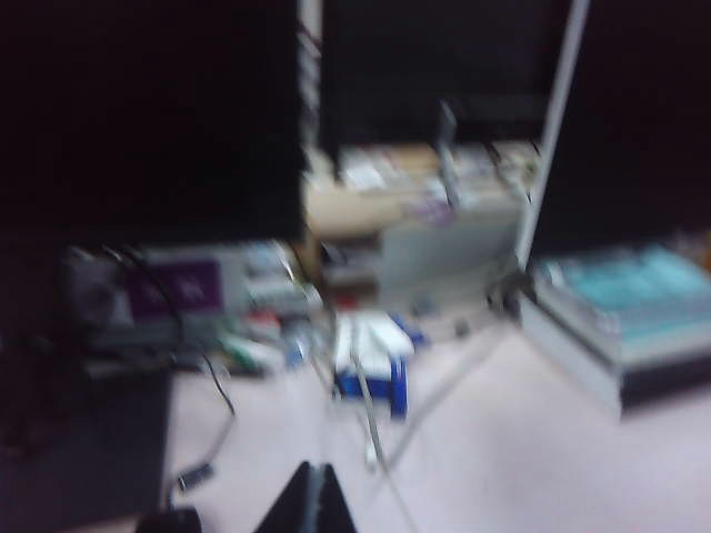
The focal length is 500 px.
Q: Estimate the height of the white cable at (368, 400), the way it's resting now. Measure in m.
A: 0.024
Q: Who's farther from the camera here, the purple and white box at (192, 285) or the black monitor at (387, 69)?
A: black monitor
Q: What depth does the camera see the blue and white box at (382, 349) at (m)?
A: 0.713
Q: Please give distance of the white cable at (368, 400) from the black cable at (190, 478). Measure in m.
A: 0.217
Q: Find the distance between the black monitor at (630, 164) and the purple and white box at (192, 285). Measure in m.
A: 0.557
